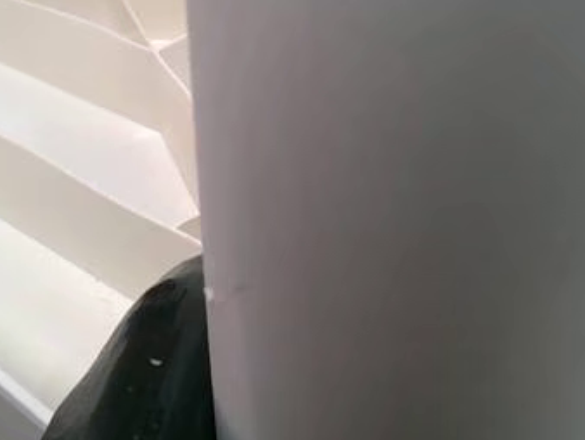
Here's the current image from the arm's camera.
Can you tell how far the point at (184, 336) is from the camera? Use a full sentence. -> Seen from the camera, the point at (184, 336) lies at a depth of 6.5 cm.
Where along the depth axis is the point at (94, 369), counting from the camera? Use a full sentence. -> From where the picture was taken, the point at (94, 369) is about 6.5 cm away.
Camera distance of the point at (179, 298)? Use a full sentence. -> Along the camera's viewing axis, the point at (179, 298) is 6.9 cm out.
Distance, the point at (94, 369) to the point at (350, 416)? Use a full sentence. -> A straight line from the point at (94, 369) to the point at (350, 416) would be 2.6 cm long.
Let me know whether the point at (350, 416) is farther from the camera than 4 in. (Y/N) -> N
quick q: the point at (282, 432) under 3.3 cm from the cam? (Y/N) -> N
